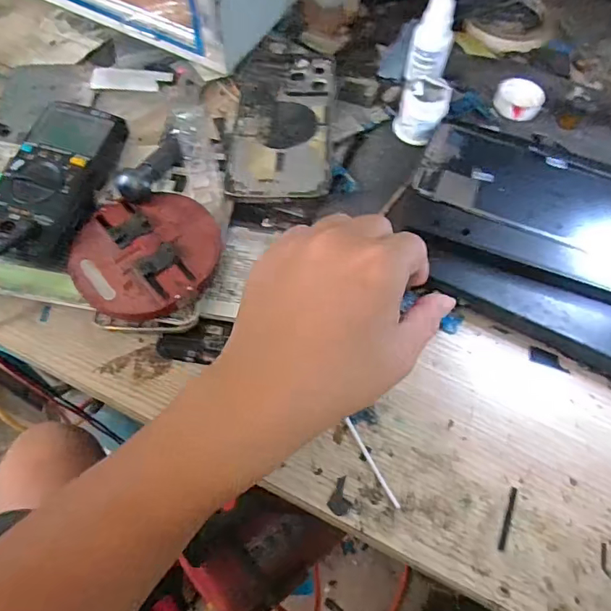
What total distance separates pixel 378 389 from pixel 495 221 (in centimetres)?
15.9

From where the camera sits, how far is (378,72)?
44.1 cm

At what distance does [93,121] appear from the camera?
1.139ft

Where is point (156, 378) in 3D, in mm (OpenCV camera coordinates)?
(-96, 47, 316)

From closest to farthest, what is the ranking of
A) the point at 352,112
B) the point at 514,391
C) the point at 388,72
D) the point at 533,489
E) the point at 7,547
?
the point at 7,547 → the point at 533,489 → the point at 514,391 → the point at 352,112 → the point at 388,72

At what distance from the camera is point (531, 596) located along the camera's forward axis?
26.6cm

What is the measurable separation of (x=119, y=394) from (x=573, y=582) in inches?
11.19

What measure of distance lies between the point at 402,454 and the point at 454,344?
84 millimetres

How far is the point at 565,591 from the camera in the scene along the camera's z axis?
0.877ft

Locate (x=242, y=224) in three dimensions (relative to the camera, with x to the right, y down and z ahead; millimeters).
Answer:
(-45, -58, 354)

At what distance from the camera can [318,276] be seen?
0.23 m

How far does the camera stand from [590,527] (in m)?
0.28

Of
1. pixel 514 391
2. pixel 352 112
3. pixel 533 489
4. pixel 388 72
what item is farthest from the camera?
pixel 388 72

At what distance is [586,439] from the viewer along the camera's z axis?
306mm

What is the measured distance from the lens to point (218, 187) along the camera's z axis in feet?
1.16

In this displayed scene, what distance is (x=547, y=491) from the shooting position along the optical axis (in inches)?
11.46

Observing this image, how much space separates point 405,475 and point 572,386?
128mm

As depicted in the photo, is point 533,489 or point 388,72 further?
point 388,72

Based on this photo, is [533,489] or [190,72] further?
[190,72]

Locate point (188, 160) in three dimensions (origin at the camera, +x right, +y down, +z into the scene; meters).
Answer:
(-0.085, -0.105, 0.356)

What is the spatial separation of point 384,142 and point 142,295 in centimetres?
21.5

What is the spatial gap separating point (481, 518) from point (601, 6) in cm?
49.1

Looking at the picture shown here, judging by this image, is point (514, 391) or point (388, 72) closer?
point (514, 391)
